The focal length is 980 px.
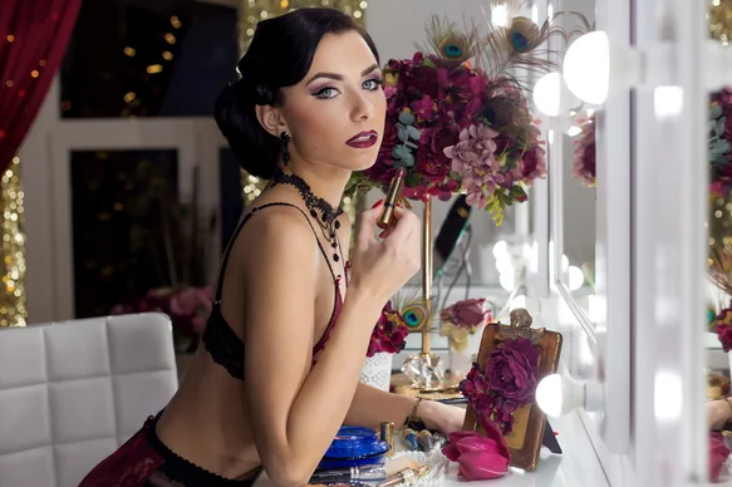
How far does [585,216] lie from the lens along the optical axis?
1.47 meters

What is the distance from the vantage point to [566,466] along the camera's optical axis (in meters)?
1.41

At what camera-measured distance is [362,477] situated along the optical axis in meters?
1.29

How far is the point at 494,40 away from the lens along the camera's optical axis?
171cm

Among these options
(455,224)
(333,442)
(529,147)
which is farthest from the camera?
(455,224)

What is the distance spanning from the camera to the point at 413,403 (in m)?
1.58

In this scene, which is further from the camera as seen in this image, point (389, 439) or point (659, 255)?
point (389, 439)

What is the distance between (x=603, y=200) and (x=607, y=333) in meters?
0.16

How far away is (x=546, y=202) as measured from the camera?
6.85 ft

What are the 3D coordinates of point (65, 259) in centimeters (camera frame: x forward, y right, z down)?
(423, -129, 7)

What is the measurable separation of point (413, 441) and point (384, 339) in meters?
0.31

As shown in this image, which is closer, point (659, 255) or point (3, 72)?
point (659, 255)

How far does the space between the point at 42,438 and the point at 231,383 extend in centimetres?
74

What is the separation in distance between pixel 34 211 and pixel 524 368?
3268mm

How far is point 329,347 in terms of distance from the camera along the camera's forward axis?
127 centimetres

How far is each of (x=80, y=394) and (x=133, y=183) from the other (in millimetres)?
2534

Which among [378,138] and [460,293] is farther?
[460,293]

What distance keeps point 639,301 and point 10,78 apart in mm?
3180

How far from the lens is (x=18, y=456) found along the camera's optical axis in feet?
6.18

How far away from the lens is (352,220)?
11.4ft

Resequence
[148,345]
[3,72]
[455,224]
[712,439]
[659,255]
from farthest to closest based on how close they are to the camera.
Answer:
1. [3,72]
2. [455,224]
3. [148,345]
4. [659,255]
5. [712,439]

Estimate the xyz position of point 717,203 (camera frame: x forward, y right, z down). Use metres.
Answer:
(0.70, 0.25, -0.03)

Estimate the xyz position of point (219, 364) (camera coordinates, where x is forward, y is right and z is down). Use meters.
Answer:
(1.38, -0.21, 0.17)
